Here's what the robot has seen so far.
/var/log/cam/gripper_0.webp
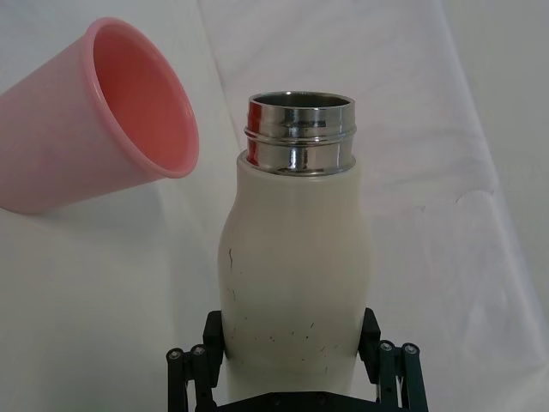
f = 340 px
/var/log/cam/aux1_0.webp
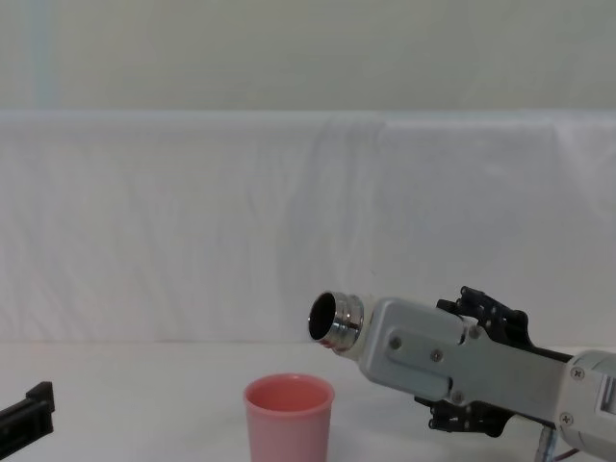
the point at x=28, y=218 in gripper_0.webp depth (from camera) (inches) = 6.4
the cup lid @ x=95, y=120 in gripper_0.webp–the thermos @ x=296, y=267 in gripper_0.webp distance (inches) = 3.3
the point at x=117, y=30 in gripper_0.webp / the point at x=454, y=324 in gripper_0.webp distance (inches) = 17.3
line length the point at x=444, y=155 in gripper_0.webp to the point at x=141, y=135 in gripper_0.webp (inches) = 13.9
